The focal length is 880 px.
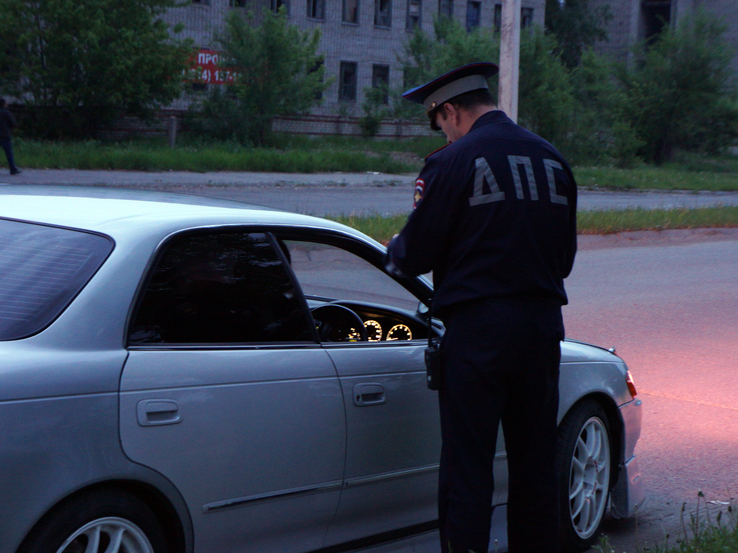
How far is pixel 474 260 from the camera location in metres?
2.96

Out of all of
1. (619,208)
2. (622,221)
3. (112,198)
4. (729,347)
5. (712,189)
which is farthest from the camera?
(712,189)

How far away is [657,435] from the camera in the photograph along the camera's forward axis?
573cm

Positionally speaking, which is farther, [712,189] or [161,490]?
[712,189]

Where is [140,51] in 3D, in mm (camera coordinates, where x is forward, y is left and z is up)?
(32663, 8505, 8385)

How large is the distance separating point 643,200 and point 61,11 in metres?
20.5

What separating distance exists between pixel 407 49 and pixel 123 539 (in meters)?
46.4

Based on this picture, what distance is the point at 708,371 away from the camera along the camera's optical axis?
24.1 feet

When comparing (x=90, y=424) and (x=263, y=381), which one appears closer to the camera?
(x=90, y=424)

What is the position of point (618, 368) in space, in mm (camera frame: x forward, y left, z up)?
(4192, -1188, -437)

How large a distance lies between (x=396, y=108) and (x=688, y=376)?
40.6 metres

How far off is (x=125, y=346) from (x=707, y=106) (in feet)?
157

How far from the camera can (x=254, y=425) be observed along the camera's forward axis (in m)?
2.77

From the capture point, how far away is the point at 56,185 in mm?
3692

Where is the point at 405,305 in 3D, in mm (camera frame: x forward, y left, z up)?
(3722, -153, -122)

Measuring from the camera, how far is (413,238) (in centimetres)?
301

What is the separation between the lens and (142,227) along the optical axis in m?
2.79

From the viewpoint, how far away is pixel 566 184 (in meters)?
3.15

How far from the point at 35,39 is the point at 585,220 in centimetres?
2294

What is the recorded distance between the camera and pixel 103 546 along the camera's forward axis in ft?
7.99

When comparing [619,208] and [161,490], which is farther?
[619,208]

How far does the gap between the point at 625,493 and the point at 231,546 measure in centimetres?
212

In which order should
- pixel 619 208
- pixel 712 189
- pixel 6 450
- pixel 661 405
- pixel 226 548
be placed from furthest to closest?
pixel 712 189 → pixel 619 208 → pixel 661 405 → pixel 226 548 → pixel 6 450
